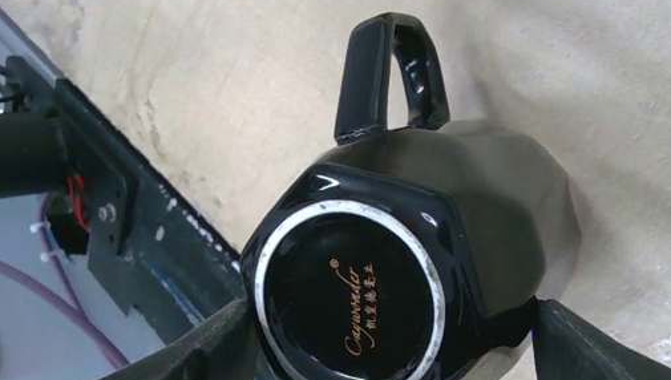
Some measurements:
The estimated depth of the black mug seen at (x=467, y=201) from the camera is 12.2 cm.
In this image, the point at (x=562, y=197) is behind the point at (x=509, y=205) by roughly 5.5 cm.
Weighing the point at (x=142, y=375) against the point at (x=427, y=306) for camera distance, the nearer is the point at (x=142, y=375).
The actual distance between the point at (x=476, y=362) and the point at (x=509, y=205) is close to 3.9 cm.
The camera depth at the point at (x=409, y=358) is 11.8 cm.
The point at (x=476, y=362) appears at a camera distance of 12.0 cm.
The point at (x=611, y=72) lies at roughly 19.0 cm from the camera.
